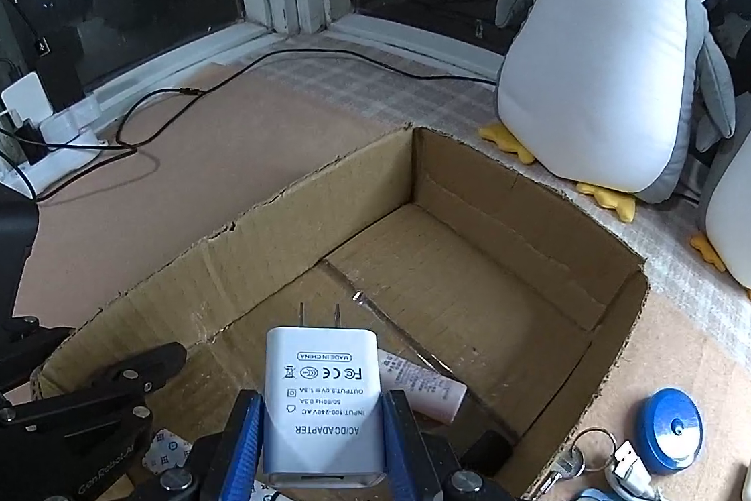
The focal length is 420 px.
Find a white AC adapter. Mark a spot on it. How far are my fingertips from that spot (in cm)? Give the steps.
Where the fingertips would meet: at (323, 409), depth: about 12.9 cm
White AC adapter: at (321, 400), depth: about 11.5 cm
Forward = object depth - fingertip depth = 11.5 - 12.9 = -1.4 cm
Right of the fingertips: about -0.1 cm
Down from the fingertips: about -0.7 cm
Total distance = sqrt(forward^2 + right^2 + down^2) = sqrt((-1.4)^2 + (-0.1)^2 + (-0.7)^2) = 1.6 cm
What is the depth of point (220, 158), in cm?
33.6
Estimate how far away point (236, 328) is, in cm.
23.1
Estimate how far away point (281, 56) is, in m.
0.466
